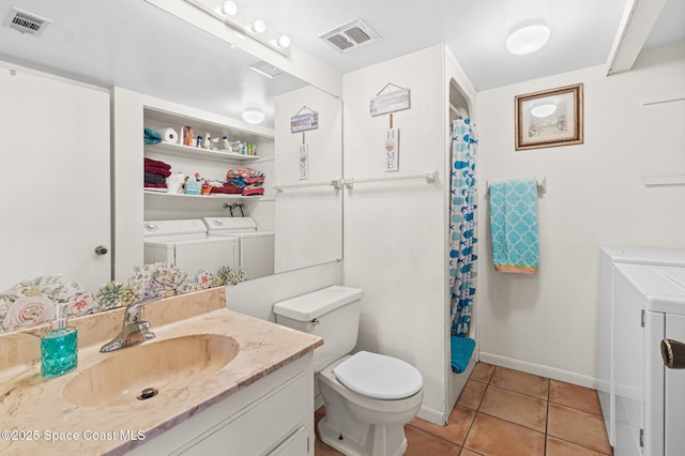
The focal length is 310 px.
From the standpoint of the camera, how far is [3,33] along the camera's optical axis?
3.03 ft

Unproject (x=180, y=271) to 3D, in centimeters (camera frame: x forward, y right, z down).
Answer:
(134, -70, 19)

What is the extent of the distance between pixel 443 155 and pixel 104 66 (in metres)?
1.64

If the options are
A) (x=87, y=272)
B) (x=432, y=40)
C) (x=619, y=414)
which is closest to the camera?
(x=87, y=272)

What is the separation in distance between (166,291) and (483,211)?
2.34 m

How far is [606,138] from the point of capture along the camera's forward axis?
2.14m

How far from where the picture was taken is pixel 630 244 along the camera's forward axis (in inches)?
81.9

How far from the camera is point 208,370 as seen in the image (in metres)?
1.13

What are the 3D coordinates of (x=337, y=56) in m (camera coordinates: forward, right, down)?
(2.00, -0.03, -1.11)

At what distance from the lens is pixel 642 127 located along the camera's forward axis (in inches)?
79.7

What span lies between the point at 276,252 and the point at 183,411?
111cm

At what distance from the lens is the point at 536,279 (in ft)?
7.94

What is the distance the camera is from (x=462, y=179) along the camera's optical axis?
2025mm

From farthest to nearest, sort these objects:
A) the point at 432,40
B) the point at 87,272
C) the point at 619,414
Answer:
the point at 432,40 > the point at 619,414 > the point at 87,272

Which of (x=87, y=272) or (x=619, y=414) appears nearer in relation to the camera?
(x=87, y=272)

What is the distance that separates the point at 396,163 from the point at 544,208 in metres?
1.27

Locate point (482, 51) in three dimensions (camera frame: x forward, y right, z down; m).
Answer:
(1.98, 0.89, -1.12)

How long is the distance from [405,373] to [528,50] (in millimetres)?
1882

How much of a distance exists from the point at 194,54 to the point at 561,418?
289 centimetres

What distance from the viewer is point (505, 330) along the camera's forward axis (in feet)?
8.38

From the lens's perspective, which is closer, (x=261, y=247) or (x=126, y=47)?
(x=126, y=47)

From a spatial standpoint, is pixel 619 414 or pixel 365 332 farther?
pixel 365 332

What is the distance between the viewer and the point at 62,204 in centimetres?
103
